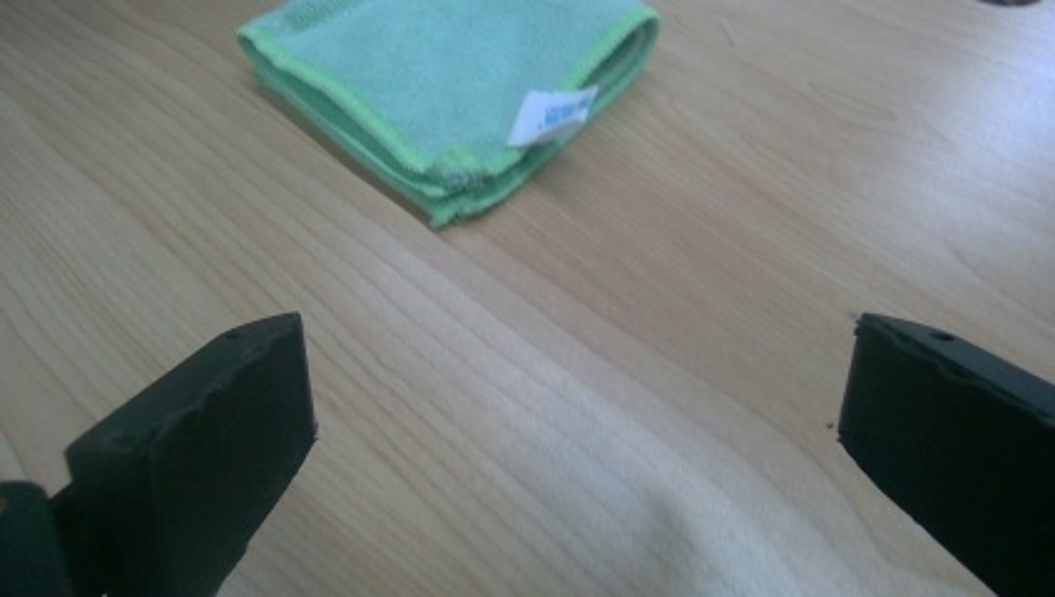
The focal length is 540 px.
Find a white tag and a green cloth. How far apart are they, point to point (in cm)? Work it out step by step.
White tag: at (556, 113), depth ≈ 18.9 cm
Green cloth: at (409, 73), depth ≈ 20.4 cm
Difference in the image plane ≈ 5.8 cm
Depth difference = 20.4 - 18.9 = 1.5 cm
Straight-line distance = √(difference in the image plane² + depth difference²) = √(5.8² + 1.5²) = 6.0 cm
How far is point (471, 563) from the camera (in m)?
0.140
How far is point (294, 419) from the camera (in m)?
0.079
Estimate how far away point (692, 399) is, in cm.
16.2
